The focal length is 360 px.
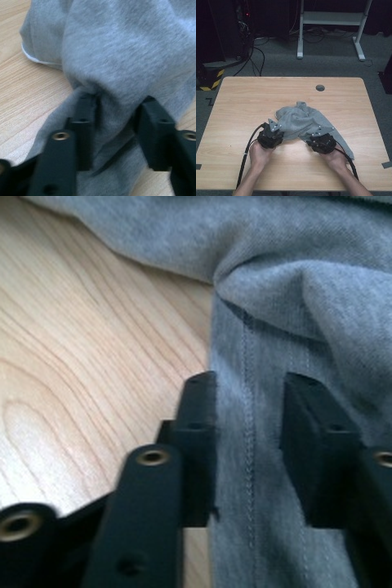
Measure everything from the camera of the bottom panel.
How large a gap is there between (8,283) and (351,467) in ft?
0.462

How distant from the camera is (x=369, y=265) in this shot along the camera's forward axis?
0.293 ft

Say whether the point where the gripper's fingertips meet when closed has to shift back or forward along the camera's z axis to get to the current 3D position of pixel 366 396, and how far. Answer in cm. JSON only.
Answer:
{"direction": "back", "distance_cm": 2.1}

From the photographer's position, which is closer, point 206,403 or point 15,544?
point 15,544

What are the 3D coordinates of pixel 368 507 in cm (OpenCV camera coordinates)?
(3.1, 2.1, 6.1)

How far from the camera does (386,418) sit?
0.088 meters

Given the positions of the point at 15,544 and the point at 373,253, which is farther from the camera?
the point at 373,253

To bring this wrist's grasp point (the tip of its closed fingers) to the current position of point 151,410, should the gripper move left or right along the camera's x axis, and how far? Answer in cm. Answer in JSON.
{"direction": "left", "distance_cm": 3.2}

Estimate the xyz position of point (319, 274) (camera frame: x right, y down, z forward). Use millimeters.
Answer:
(31, -29, 87)

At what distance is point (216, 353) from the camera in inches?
4.33

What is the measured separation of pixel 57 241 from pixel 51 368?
0.062 m

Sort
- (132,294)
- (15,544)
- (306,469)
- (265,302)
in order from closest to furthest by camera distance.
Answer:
1. (15,544)
2. (306,469)
3. (265,302)
4. (132,294)

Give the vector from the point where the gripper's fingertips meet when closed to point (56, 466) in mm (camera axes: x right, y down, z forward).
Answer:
(-60, 14, 0)

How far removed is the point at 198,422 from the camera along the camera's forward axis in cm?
7.7

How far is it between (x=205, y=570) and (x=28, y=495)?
0.185ft

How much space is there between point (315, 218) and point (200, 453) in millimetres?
75

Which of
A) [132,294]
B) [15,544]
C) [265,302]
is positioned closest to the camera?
[15,544]

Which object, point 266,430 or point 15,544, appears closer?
point 15,544

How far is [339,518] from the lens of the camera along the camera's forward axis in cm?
7.4

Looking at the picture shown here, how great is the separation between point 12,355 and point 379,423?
122 millimetres

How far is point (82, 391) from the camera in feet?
0.402

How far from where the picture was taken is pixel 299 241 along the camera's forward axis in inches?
3.67

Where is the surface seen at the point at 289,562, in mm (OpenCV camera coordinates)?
(23, 41, 84)

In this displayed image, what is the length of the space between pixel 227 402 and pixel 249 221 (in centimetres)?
5.6

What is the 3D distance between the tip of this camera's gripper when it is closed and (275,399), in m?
0.014

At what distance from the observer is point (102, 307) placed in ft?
0.450

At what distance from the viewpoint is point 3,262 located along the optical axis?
0.488ft
